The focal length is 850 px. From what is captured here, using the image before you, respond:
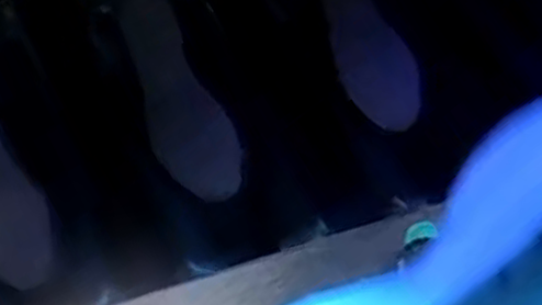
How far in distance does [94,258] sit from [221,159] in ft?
0.47

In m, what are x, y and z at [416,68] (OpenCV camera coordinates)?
(0.139, -0.081, 0.851)

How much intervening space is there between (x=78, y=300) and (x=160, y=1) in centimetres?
29.0

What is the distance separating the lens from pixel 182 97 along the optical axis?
763 millimetres

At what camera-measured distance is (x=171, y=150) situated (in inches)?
29.47

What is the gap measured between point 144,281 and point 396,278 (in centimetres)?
45.6

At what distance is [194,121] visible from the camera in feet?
2.48

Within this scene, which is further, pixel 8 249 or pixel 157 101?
pixel 157 101

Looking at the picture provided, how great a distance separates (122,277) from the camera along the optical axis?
2.252 feet

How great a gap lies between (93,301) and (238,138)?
191 mm

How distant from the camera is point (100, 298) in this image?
681mm

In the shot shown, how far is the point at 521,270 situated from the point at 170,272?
0.44 metres

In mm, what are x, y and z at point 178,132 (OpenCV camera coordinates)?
(-82, -18, 753)

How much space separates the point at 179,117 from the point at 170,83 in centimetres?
3.4

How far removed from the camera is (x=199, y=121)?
0.76m

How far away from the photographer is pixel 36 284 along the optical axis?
67.7 centimetres

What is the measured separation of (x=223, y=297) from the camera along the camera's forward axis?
25.35 inches

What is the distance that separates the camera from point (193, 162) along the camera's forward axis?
2.451 feet

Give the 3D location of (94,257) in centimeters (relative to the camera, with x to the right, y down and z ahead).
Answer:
(-14.4, 8.6, 68.6)
